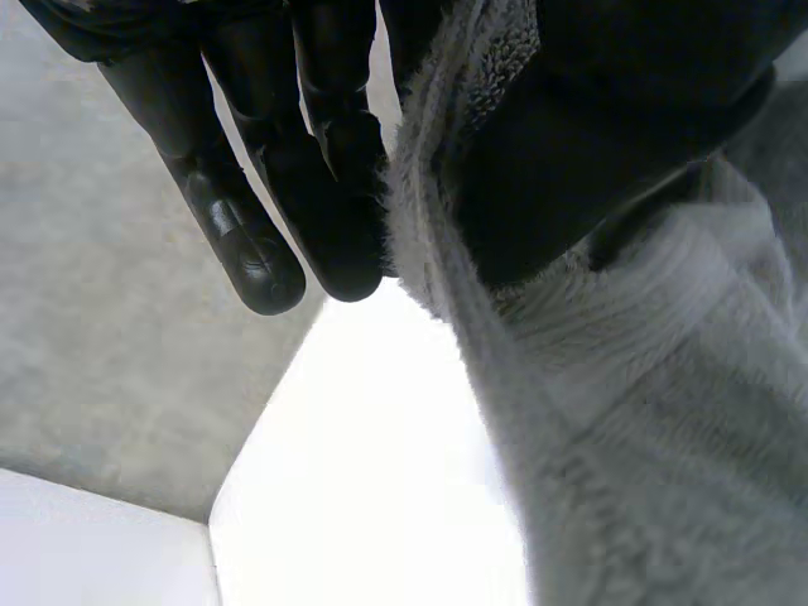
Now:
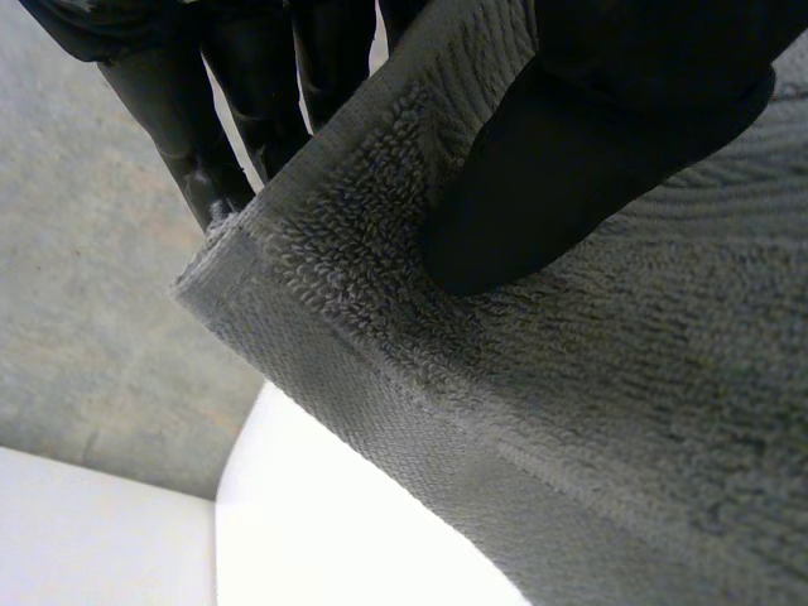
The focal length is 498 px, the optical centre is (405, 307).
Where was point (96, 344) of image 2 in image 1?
[125, 402]
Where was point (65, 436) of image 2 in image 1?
[94, 472]
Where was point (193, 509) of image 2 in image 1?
[191, 532]
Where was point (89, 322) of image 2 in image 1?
[121, 386]
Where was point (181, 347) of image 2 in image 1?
[189, 405]
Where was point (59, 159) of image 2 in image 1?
[112, 267]
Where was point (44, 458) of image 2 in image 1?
[79, 490]
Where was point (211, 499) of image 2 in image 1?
[205, 523]
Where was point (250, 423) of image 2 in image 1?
[239, 464]
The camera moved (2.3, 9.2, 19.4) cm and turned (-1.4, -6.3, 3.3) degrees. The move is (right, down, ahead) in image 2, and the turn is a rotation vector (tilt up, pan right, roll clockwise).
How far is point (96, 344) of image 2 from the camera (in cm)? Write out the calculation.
Same point in image 1: (125, 402)
Lens distortion: small
Without the rotation = (125, 402) rotated by (1.4, 6.3, -3.3) degrees = (199, 398)
Shift in x = 199 - 96 = 103 px
Pixels from centre = 199 - 405 = -206 px
Depth = (focal length · move right - pixels from centre · move ahead) / shift = (498 · 2.3 - (-206) · 19.4) / 103 = (1145.4 - (-3996.4)) / 103 = 5141.8 / 103 = 49.9 cm
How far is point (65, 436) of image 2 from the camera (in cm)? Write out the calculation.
Same point in image 1: (94, 472)
Lens distortion: small
Without the rotation = (94, 472) rotated by (1.4, 6.3, -3.3) degrees = (176, 464)
Shift in x = 176 - 65 = 111 px
Pixels from centre = 176 - 405 = -229 px
Depth = (focal length · move right - pixels from centre · move ahead) / shift = (498 · 2.3 - (-229) · 19.4) / 111 = (1145.4 - (-4442.6)) / 111 = 5588 / 111 = 50.3 cm
